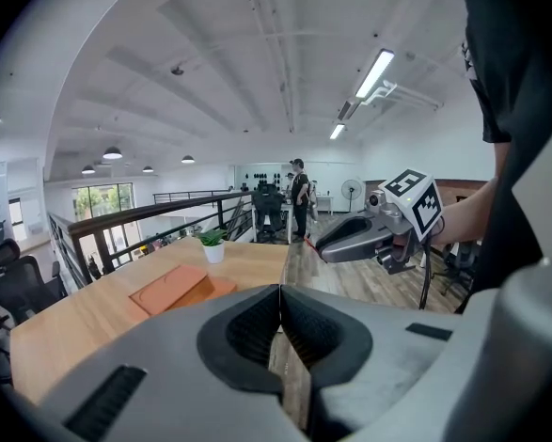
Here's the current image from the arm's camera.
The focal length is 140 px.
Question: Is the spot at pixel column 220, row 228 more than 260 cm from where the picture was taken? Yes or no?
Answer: no

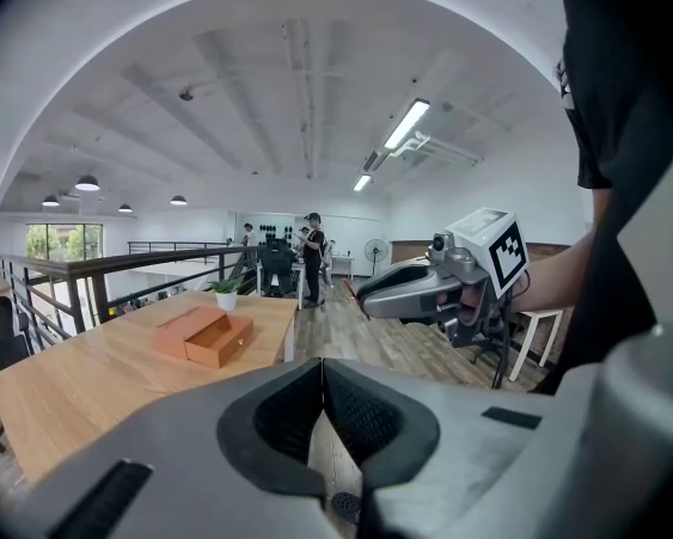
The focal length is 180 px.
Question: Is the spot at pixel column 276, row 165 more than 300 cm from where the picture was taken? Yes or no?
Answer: yes

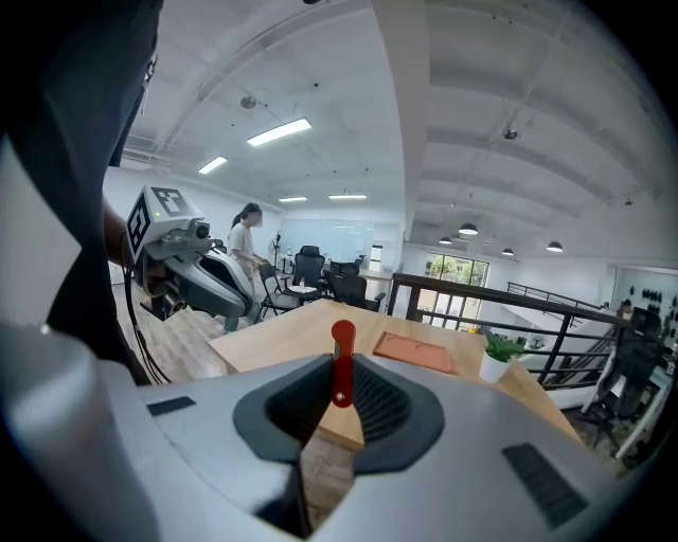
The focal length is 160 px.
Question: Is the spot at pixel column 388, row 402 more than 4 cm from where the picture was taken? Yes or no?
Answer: yes

